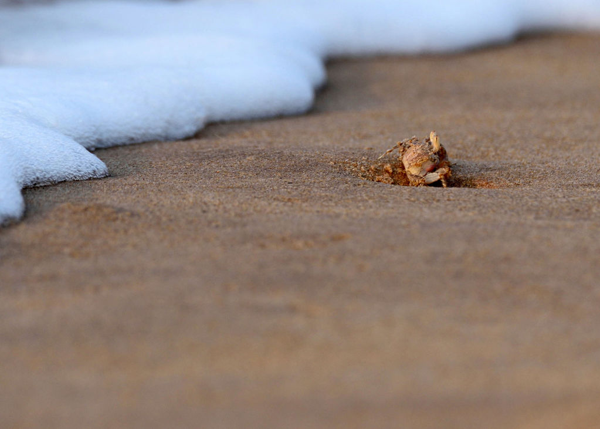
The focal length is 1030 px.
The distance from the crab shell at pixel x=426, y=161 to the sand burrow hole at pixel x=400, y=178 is 2.1 centimetres.
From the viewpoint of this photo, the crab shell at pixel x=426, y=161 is 56.5 centimetres away.
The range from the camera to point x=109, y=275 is 44.2 centimetres.
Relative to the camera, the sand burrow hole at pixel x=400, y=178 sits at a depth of 58.0 centimetres.
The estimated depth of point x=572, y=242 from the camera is 46.5 centimetres.
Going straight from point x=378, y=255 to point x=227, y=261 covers 6.6 centimetres.
